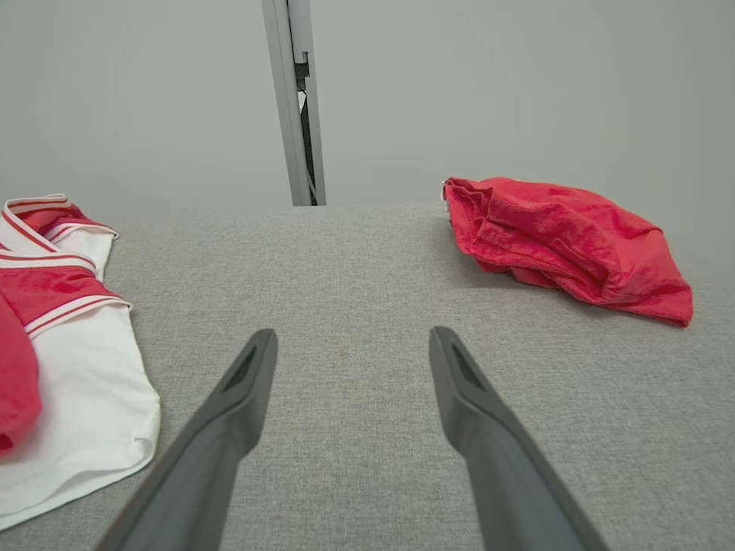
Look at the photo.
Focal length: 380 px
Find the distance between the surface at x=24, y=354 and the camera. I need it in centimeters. 19.2
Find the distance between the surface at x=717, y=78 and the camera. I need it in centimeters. 65.4
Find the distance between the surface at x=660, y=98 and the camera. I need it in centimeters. 67.1
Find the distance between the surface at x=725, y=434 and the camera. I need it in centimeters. 18.3
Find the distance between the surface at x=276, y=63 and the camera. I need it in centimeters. 62.9
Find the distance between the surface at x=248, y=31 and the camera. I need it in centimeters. 60.3
